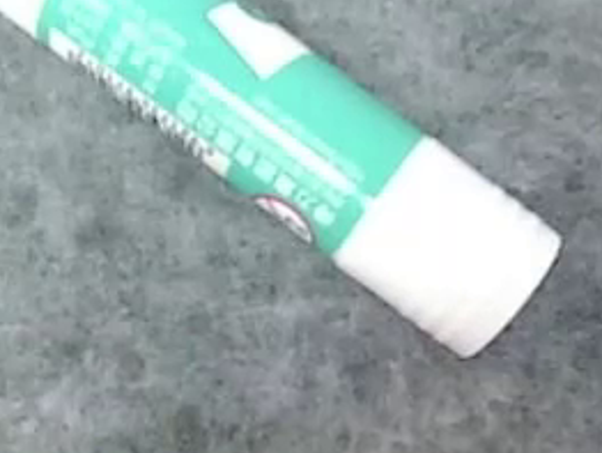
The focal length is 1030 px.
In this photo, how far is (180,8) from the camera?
131mm

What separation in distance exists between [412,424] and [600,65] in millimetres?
59

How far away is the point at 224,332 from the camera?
13.9 cm

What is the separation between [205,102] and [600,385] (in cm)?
6.6

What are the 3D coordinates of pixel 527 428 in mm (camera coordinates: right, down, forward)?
(31, 28, 141)

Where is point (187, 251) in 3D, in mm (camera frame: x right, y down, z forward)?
(-16, 3, 141)

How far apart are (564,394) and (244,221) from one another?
5.0cm

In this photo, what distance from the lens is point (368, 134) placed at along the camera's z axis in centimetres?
13.0

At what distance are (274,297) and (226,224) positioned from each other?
0.01 metres

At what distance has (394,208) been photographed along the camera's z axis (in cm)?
12.9

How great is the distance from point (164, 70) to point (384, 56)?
1.40 inches

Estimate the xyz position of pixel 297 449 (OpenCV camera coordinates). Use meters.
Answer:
(0.000, 0.030, 0.137)

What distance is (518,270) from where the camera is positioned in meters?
0.13

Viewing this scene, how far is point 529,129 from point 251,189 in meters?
0.04

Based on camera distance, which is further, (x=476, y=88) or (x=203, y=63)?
(x=476, y=88)

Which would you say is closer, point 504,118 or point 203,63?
point 203,63

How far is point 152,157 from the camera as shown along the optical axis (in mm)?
144

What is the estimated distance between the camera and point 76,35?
132mm

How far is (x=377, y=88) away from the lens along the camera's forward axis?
0.15 metres

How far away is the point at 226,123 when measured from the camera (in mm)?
130
